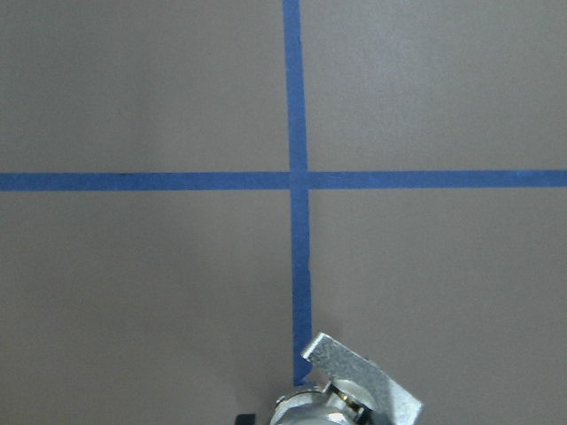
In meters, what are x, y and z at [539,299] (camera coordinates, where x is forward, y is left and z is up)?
(0.232, -0.145, -0.048)

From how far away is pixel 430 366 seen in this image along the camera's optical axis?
22.7 centimetres

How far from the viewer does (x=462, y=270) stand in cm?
23.3

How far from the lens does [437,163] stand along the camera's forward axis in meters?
0.241

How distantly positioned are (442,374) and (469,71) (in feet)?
0.580

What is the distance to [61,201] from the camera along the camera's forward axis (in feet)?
0.762

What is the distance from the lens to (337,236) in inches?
9.07

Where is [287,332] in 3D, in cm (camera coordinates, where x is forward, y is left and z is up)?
(22.5, -0.2, -6.5)

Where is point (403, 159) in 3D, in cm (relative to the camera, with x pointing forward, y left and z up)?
(24.0, -7.0, 3.2)

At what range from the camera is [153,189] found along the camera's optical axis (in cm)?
23.3

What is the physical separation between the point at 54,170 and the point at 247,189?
111 millimetres

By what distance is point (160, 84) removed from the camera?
0.781 feet

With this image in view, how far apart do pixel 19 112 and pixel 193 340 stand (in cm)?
16.2

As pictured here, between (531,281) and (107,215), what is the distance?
0.243m

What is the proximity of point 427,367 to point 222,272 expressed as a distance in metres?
0.125

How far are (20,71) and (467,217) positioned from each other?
27.1cm

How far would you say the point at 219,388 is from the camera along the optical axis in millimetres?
222

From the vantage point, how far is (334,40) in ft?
0.805
